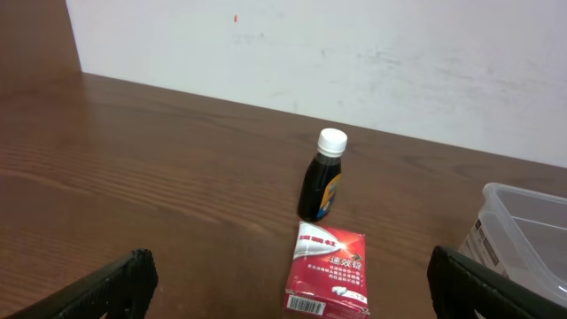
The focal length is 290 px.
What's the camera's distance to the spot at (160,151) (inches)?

17.0in

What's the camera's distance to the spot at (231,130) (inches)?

20.3in

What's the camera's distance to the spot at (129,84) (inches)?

24.8in

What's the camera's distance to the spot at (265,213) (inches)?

13.9in

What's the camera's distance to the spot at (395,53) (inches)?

20.3in

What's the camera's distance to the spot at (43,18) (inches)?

21.1in

